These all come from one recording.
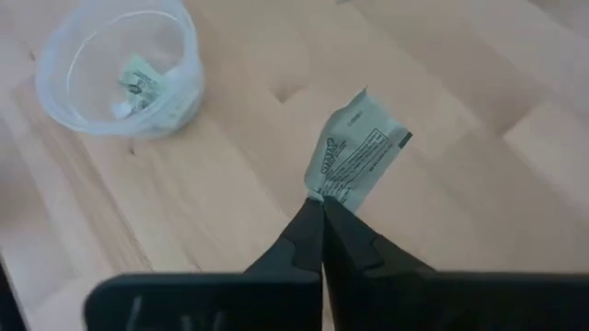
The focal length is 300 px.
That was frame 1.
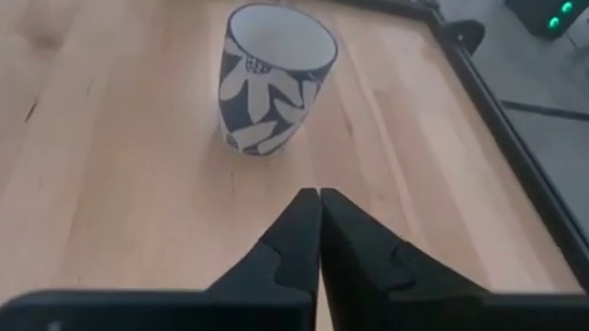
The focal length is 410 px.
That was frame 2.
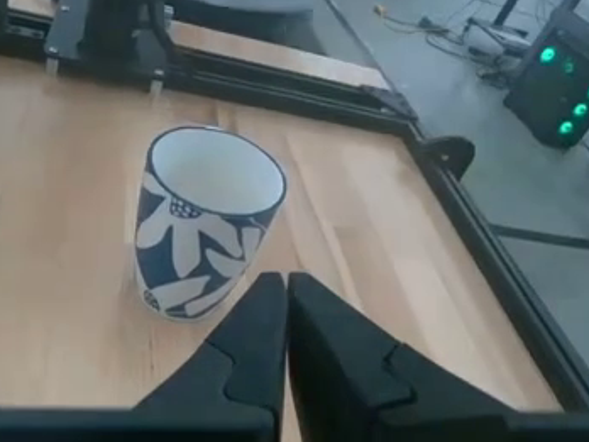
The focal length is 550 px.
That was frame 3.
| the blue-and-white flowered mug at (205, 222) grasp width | 3.0 inches. |
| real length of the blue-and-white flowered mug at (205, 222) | 5.0 inches. |
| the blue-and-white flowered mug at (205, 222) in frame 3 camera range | 11.9 inches. |
